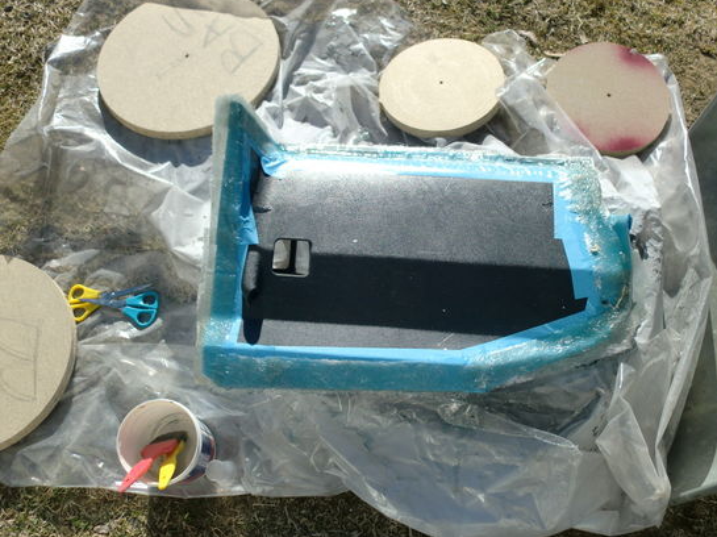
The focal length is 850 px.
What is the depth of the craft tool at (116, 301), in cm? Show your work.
Edge pixels: (68, 303), (158, 303)
Actual size across the view ≈ 14.3 cm
Size in the image = 158 - 68 = 90 px
Distance from the camera = focal length * actual size / size in the image = 850 * 14.3 / 90 = 135.1 cm
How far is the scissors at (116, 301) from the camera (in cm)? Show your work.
Edge pixels: (68, 303), (157, 303)
Actual size across the view ≈ 14.2 cm
Size in the image = 157 - 68 = 89 px
Distance from the camera = focal length * actual size / size in the image = 850 * 14.2 / 89 = 135.6 cm
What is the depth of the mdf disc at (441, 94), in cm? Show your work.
Edge pixels: (377, 86), (503, 86)
Actual size across the view ≈ 22.2 cm
Size in the image = 503 - 377 = 126 px
Distance from the camera = focal length * actual size / size in the image = 850 * 22.2 / 126 = 149.8 cm
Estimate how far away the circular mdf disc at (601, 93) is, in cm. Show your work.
Edge pixels: (573, 48), (655, 141)
Actual size across the view ≈ 21.6 cm
Size in the image = sqrt((655 - 573)^2 + (141 - 48)^2) = 124 px
Distance from the camera = focal length * actual size / size in the image = 850 * 21.6 / 124 = 148.1 cm
